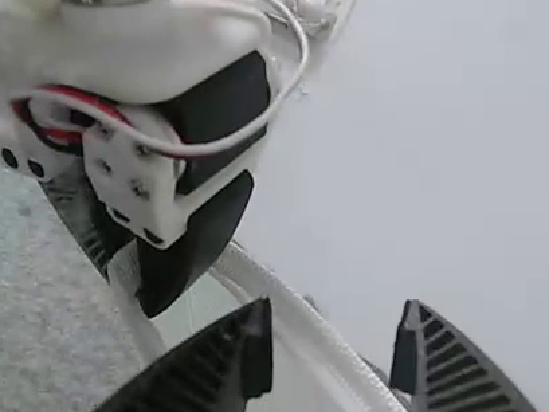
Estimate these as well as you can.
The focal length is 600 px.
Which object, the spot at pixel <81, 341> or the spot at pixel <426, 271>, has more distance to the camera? The spot at pixel <426, 271> lies farther out.
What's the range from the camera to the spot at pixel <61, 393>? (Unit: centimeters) 34.6 cm or so.
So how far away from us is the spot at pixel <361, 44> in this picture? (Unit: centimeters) I'd say 54.1 cm.
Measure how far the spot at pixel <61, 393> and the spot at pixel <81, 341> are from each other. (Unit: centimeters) They're about 4.9 cm apart.
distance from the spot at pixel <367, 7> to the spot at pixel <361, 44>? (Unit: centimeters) 3.5 cm
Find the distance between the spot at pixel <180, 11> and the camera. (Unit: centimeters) Somewhere near 12.7 cm.
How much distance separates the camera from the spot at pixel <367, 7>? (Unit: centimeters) I'd say 54.2 cm.
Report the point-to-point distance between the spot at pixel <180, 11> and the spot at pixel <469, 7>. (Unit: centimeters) ~41.2 cm
